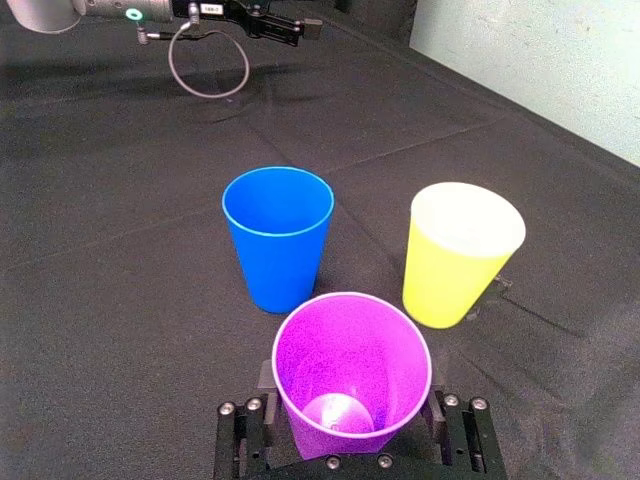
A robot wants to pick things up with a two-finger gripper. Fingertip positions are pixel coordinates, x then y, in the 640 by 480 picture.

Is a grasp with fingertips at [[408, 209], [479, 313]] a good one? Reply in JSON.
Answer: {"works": true}

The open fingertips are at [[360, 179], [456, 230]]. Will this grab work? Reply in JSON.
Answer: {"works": false, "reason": "finger_hits_object"}

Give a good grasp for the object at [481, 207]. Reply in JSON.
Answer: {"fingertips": [[388, 226], [523, 279]]}

